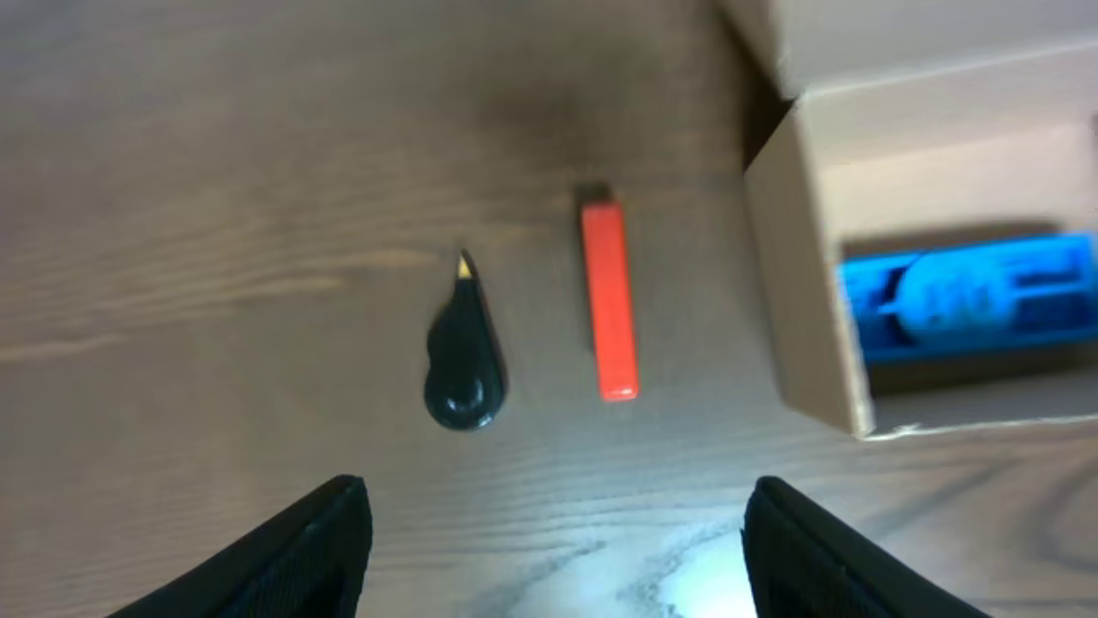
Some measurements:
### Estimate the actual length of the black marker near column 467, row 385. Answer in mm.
104mm

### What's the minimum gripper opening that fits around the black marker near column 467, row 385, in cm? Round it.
4cm

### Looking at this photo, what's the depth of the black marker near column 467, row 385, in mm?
309mm

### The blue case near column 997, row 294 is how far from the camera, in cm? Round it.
27cm

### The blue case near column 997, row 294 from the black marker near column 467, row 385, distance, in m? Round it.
0.27m

